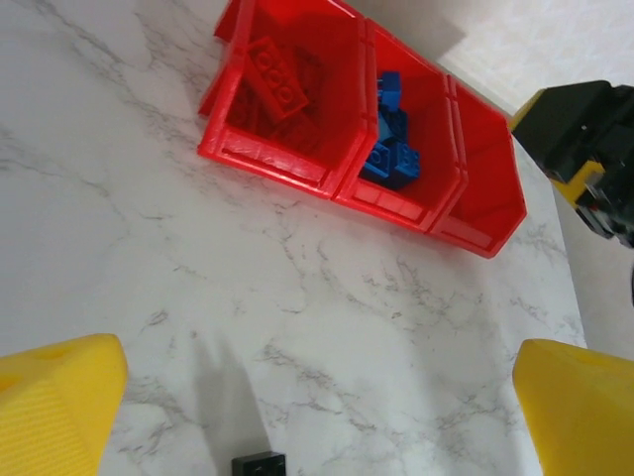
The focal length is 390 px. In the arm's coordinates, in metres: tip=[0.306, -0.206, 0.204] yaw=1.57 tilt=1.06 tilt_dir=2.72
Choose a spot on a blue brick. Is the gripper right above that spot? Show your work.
Blue brick: pixel (390, 89)
Where the gripper would land: (137, 380)
Offset right in the image ~ 0.185 m
Offset up in the image ~ 0.294 m
Image right, in the arm's axes = (cos(yaw), sin(yaw)) = (cos(1.57), sin(1.57)) = (0.001, 1.000)
Image up, in the arm's axes = (-sin(yaw), cos(yaw)) = (-1.000, 0.001)
Move = offset right * image right + offset up * image up = 0.185 * (0.001, 1.000) + 0.294 * (-1.000, 0.001) = (-0.294, 0.185) m
Target = tip + move = (0.306, -0.206) + (-0.294, 0.185) = (0.012, -0.021) m
Length of the move = sqrt((-0.294)**2 + 0.185**2) = 0.347 m
Lined up (within 0.02 m)? 0.347 >= 0.02, so no
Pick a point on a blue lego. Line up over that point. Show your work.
Blue lego: pixel (406, 159)
Where the gripper would land: (137, 380)
Offset right in the image ~ 0.208 m
Offset up in the image ~ 0.219 m
Image right, in the arm's axes = (cos(yaw), sin(yaw)) = (cos(1.57), sin(1.57)) = (0.001, 1.000)
Image up, in the arm's axes = (-sin(yaw), cos(yaw)) = (-1.000, 0.001)
Move = offset right * image right + offset up * image up = 0.208 * (0.001, 1.000) + 0.219 * (-1.000, 0.001) = (-0.219, 0.208) m
Target = tip + move = (0.306, -0.206) + (-0.219, 0.208) = (0.087, 0.002) m
Length of the move = sqrt((-0.219)**2 + 0.208**2) = 0.302 m
Already lined up (within 0.02 m)? 0.302 >= 0.02, so no
